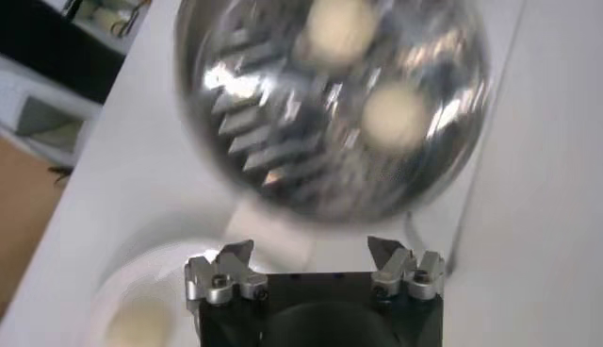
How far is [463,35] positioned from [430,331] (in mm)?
289

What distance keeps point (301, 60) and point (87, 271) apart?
0.408 meters

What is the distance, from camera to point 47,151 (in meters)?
0.914

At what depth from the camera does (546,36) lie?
1.868ft

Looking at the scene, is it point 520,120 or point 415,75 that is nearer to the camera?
point 415,75

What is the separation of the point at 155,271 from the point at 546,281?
0.557 metres

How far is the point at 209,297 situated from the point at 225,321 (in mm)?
17

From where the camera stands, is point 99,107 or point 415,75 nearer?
point 415,75

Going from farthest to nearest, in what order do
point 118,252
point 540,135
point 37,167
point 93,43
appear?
point 37,167 > point 93,43 > point 540,135 > point 118,252

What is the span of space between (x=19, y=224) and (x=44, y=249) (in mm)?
927

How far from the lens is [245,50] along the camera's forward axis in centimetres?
34.0

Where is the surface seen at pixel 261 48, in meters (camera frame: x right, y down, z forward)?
(-0.047, -0.146, 0.345)

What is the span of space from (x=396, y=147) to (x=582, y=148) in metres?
0.414

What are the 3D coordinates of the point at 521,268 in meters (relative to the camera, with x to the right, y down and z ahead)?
(0.320, 0.131, 0.452)

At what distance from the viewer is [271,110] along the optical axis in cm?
34.2

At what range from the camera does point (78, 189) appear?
439mm

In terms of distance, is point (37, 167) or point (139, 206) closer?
point (139, 206)

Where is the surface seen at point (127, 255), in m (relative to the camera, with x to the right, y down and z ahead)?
(-0.252, 0.108, 0.441)

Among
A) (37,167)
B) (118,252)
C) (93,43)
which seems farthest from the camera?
(37,167)

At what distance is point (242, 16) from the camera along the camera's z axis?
333mm

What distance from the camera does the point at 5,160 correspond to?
1093mm

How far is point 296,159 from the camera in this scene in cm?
34.0

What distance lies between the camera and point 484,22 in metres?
0.559
